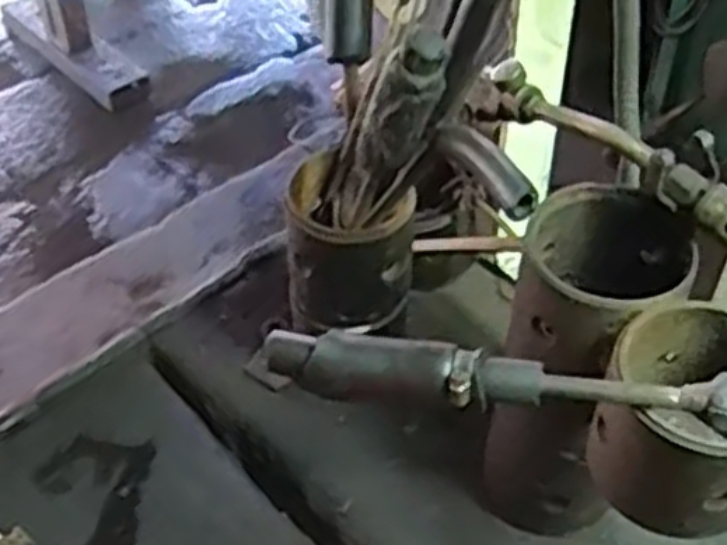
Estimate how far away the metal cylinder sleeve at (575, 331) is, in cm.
59.1
